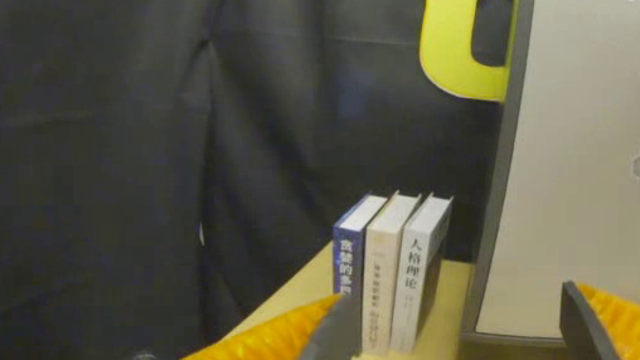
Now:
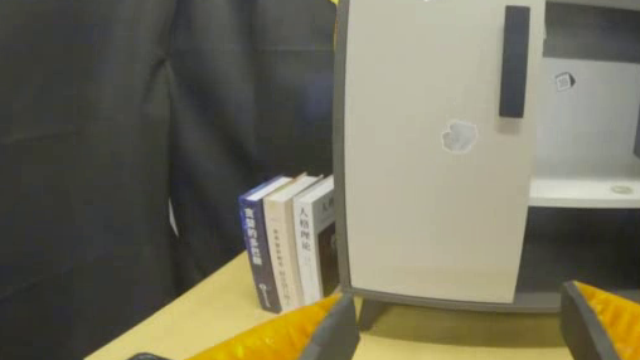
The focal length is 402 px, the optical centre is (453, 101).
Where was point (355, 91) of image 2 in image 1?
[535, 100]
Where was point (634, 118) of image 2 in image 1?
out of view
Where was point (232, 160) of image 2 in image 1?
[281, 165]
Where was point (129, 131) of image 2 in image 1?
[160, 124]
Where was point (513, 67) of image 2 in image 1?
out of view
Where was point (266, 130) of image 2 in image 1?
[326, 133]
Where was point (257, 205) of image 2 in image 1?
[358, 237]
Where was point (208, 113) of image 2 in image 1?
[256, 109]
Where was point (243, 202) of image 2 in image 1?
[339, 230]
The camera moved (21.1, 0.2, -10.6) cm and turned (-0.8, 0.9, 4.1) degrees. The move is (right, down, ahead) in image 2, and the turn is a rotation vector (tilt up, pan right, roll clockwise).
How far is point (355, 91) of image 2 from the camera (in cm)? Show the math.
Same point in image 1: (535, 100)
Lens distortion: small
With the camera's turn undone = (535, 100) rotated by (0.8, -0.9, -4.1) degrees = (528, 89)
Shift in x = 528 - 355 = 173 px
Pixels from centre = 528 - 453 = 75 px
Depth = (focal length · move right - pixels from centre · move ahead) / shift = (402 · 21.1 - 75 · (-10.6)) / 173 = (8482.2 - (-795)) / 173 = 9277.2 / 173 = 53.6 cm
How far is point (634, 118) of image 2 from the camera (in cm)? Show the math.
Same point in image 1: out of view, so can't triangulate
Depth ≈ 78.4 cm
